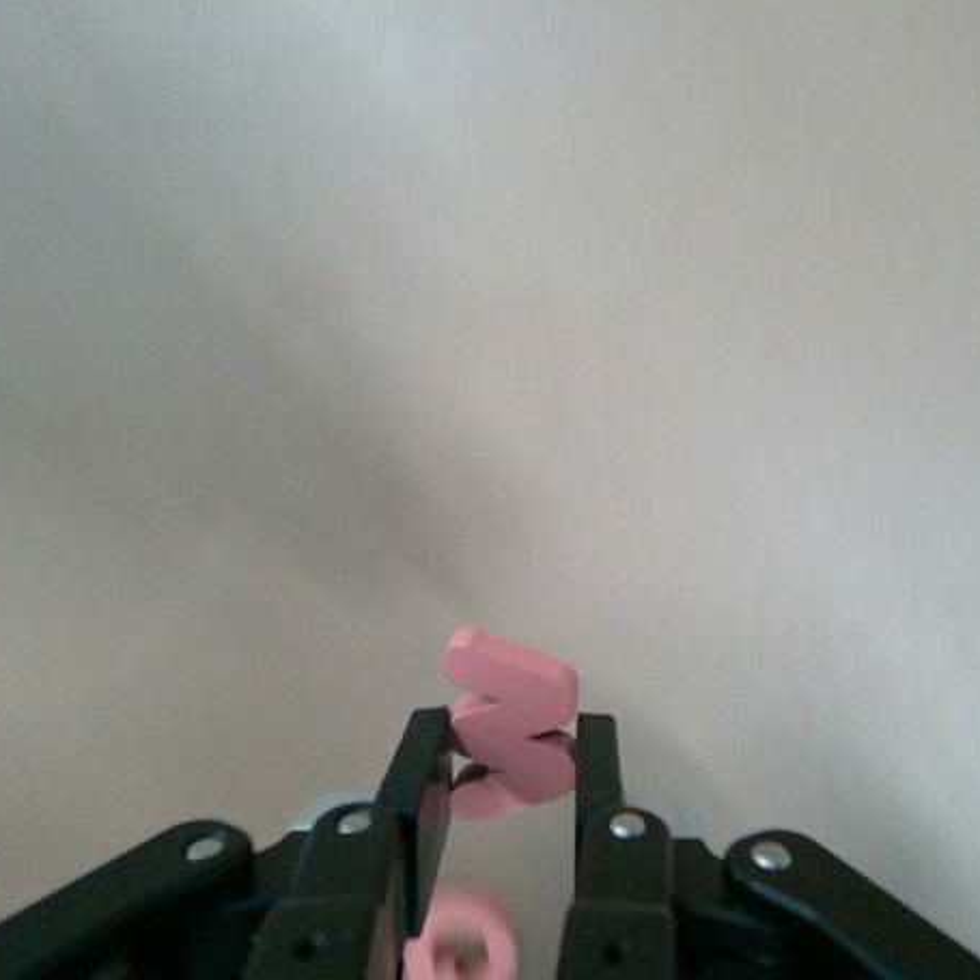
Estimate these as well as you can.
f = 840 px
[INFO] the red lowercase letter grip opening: 0.8 inches.
